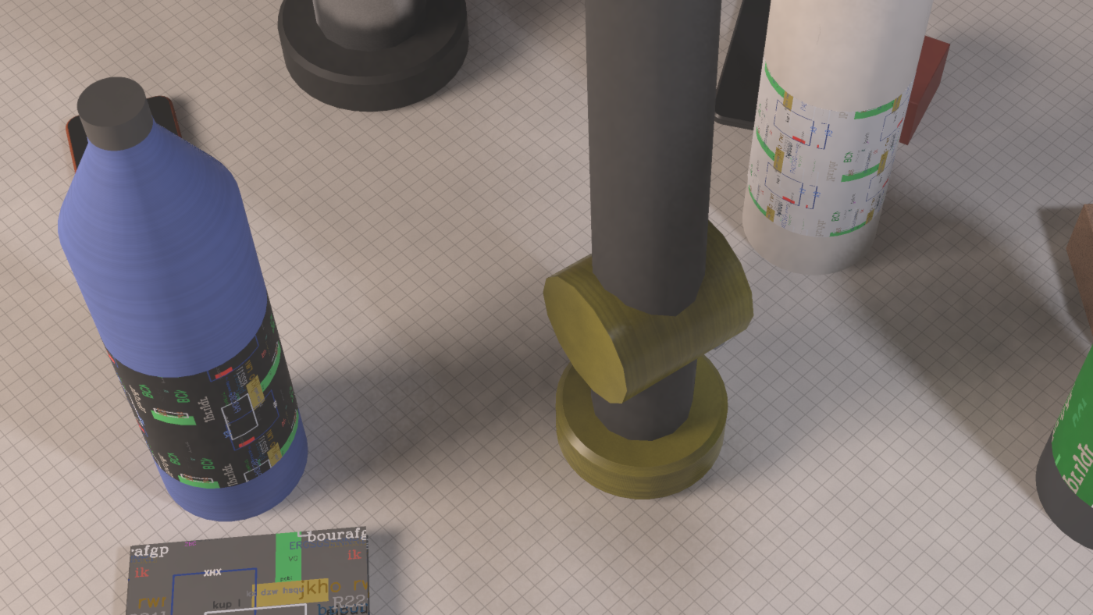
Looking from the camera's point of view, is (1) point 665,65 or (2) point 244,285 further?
(2) point 244,285

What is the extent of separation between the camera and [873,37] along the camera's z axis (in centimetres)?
85.5

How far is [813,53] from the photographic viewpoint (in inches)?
34.45

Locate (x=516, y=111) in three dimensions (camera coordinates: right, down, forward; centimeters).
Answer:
(-2.1, -13.7, 111.6)

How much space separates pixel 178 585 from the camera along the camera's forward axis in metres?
0.896

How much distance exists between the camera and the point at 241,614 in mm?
885

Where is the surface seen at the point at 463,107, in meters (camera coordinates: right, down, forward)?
(-0.058, -0.140, 1.119)

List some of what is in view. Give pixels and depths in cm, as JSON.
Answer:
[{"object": "bottle", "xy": [182, 308], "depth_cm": 76.3}]

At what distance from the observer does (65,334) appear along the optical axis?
1.012 m

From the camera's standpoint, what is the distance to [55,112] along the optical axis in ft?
3.680

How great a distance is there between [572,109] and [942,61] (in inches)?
10.03

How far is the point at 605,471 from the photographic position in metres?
0.915

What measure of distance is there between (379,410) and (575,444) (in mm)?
132

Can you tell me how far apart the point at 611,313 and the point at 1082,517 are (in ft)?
0.994

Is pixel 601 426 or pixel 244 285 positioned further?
pixel 601 426

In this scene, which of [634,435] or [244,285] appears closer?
[244,285]

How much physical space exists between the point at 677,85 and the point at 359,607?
0.365 m

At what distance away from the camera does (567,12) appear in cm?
117.2
